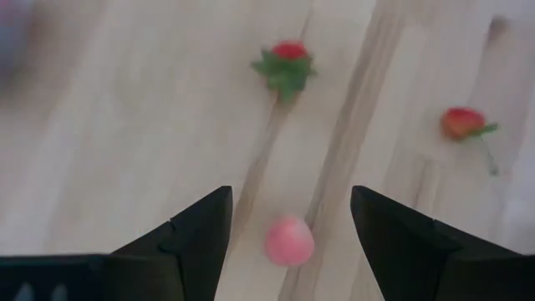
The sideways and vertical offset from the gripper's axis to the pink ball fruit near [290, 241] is 0.2cm right and 4.8cm down.
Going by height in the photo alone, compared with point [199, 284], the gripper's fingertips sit higher.
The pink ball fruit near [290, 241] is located 5.9cm from the end effector's fingertips.
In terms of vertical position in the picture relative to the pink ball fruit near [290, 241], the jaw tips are further up.
